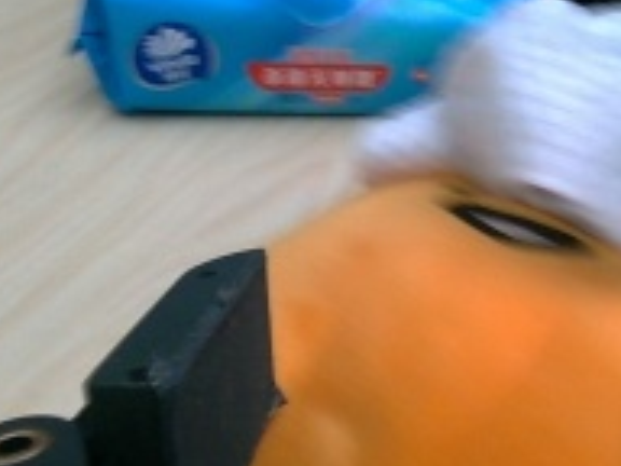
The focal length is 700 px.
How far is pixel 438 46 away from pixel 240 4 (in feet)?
0.276

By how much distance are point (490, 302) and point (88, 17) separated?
25.7 centimetres

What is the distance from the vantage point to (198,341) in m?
0.075

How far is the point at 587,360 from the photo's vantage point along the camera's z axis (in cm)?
10.9

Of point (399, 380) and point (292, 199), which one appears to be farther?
point (292, 199)

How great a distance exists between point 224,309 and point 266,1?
0.241 meters

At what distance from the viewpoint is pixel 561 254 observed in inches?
4.67

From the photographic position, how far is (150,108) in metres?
0.329

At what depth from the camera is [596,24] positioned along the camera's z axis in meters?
0.126

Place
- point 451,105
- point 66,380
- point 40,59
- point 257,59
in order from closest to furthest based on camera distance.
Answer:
point 451,105, point 66,380, point 257,59, point 40,59

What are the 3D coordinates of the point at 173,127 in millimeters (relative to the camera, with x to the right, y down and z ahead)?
(-59, -47, 329)

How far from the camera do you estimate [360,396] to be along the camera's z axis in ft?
0.339

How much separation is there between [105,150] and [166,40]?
53mm

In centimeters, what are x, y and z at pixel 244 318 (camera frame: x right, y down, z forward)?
(-0.8, 1.0, 8.8)

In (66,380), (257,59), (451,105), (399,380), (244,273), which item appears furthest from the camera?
(257,59)

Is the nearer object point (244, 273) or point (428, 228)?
point (244, 273)

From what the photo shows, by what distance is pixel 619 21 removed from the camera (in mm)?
127

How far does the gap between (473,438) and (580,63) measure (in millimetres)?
68

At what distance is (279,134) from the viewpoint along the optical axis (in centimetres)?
32.2

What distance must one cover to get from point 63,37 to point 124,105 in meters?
0.094

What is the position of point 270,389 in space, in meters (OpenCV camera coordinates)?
(-0.005, 0.021, 0.096)

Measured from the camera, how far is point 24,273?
0.860 feet

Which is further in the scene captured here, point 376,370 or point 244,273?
point 376,370
